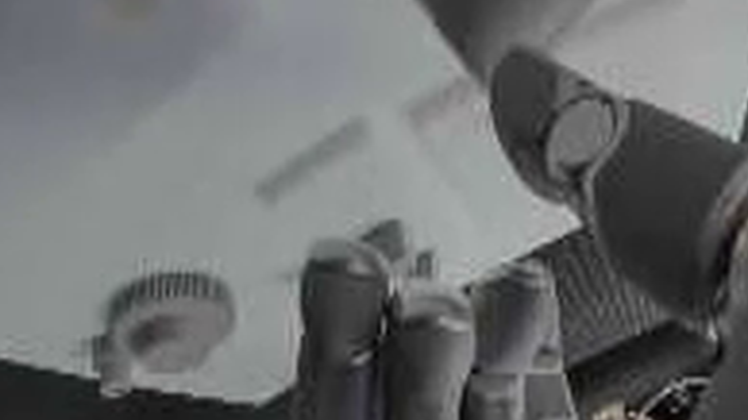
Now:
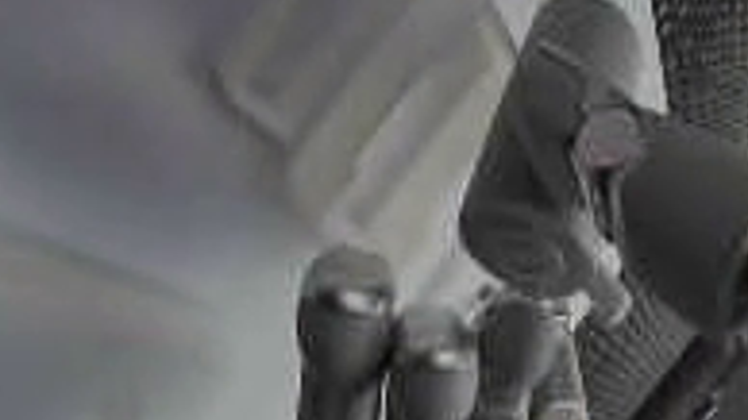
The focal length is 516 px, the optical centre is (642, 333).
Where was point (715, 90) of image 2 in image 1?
out of view
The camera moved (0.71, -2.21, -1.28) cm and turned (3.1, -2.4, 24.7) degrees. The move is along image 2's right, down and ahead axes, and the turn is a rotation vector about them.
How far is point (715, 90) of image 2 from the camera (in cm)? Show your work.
Match in image 1: out of view, so can't triangulate
Depth: about 30.8 cm
